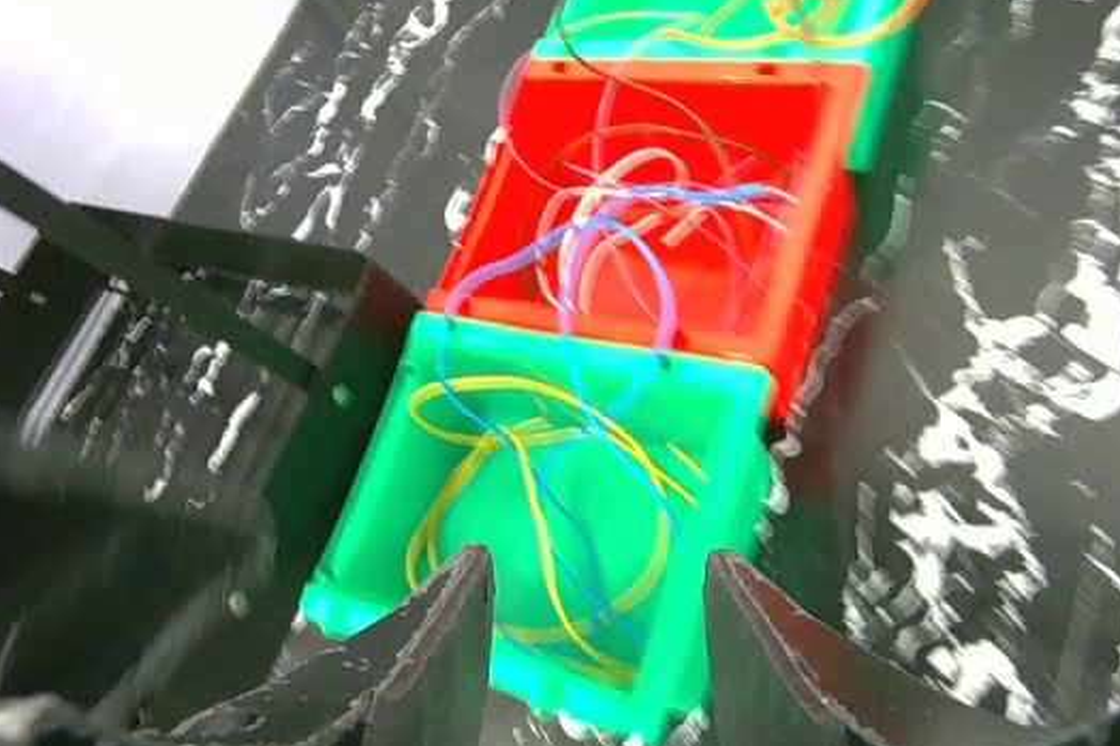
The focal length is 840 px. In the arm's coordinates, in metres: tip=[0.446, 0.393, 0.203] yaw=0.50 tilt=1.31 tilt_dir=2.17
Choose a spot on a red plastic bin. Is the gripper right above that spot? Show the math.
Red plastic bin: at (781, 118)
Going straight down, the gripper lands at: (781, 705)
Error right in the image ≈ 0.032 m
Error up in the image ≈ 0.209 m
Image right, in the arm's axes = (cos(yaw), sin(yaw)) = (cos(0.50), sin(0.50)) = (0.878, 0.479)
Image up, in the arm's axes = (-sin(yaw), cos(yaw)) = (-0.479, 0.878)
Move = error right × image right + error up × image up = 0.032 × (0.878, 0.479) + 0.209 × (-0.479, 0.878) = (-0.072, 0.199) m
Goal = tip + move = (0.446, 0.393) + (-0.072, 0.199) = (0.374, 0.592) m
Distance to move = √((-0.072)² + 0.199²) = 0.212 m
Lined up (within 0.02 m)? 0.212 ≥ 0.02, so no
